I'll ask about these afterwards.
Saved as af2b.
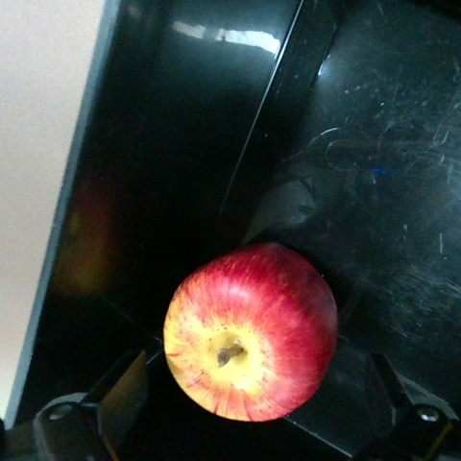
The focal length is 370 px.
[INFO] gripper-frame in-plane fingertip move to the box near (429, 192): Right: 78 mm; up: 81 mm.
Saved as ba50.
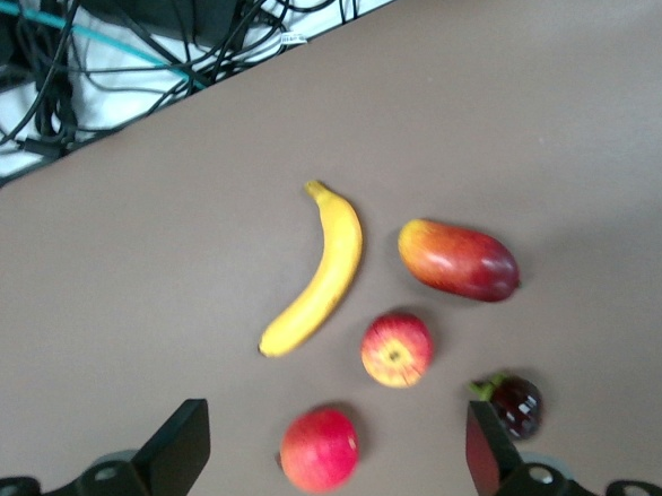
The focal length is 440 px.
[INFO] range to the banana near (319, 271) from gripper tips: 288 mm.
